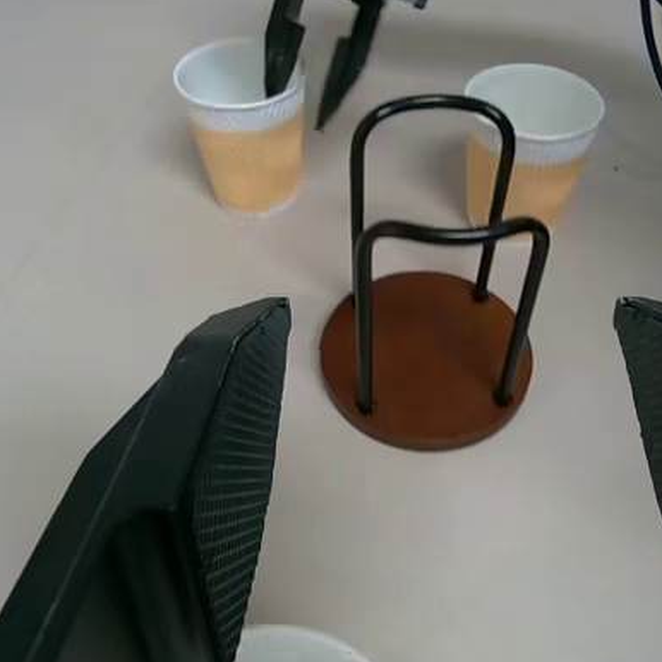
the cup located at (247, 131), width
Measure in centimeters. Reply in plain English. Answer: About 6.2 centimetres.
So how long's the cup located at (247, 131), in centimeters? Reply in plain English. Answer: 10.2 centimetres.
